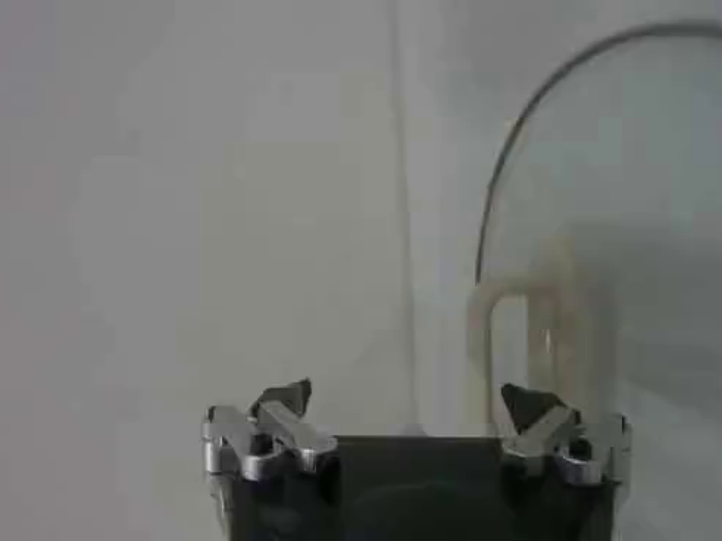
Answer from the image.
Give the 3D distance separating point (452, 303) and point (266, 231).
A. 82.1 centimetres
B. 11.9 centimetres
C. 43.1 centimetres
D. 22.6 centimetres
D
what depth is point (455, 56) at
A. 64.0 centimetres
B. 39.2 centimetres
B
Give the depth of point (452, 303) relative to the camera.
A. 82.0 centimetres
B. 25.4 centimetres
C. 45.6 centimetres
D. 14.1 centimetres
C
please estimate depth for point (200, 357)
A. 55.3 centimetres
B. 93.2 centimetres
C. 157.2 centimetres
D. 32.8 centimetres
A
